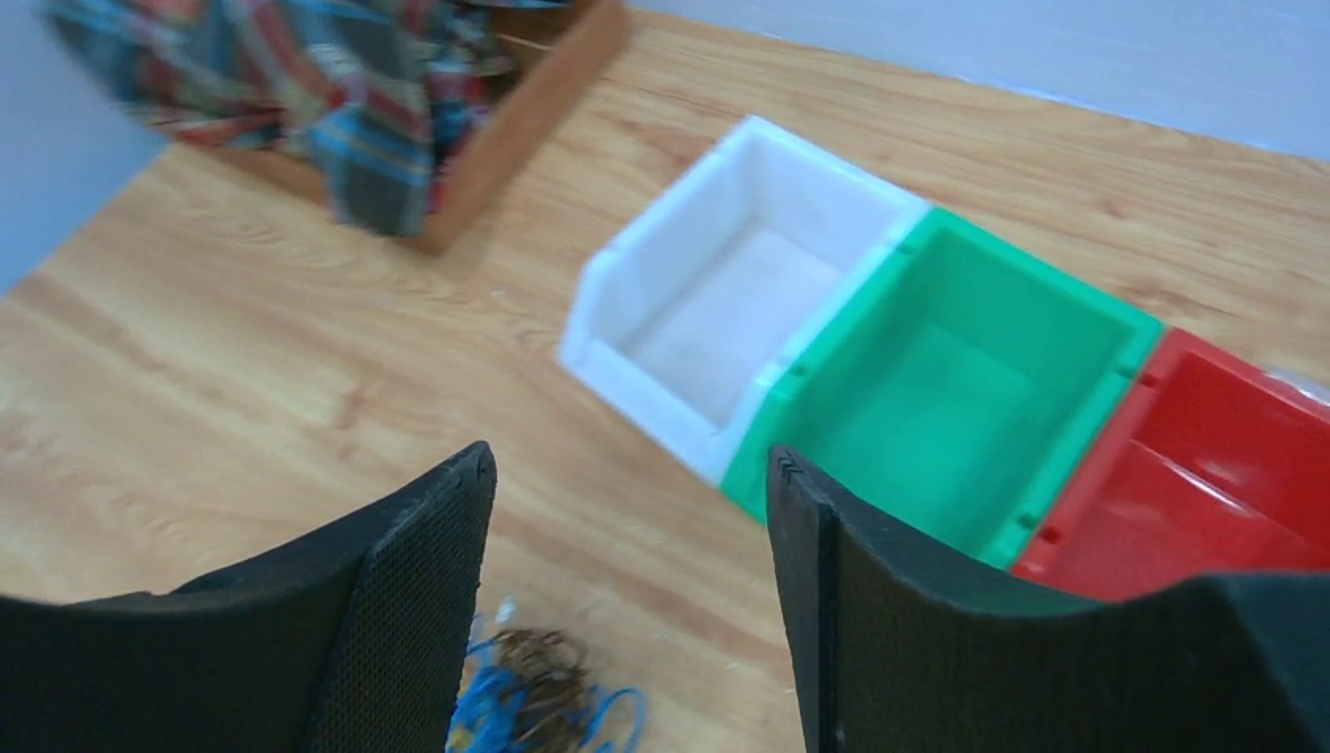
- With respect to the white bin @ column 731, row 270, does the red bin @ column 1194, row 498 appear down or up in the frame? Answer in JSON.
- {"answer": "down"}
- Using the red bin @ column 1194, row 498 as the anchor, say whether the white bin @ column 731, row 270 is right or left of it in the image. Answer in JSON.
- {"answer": "left"}
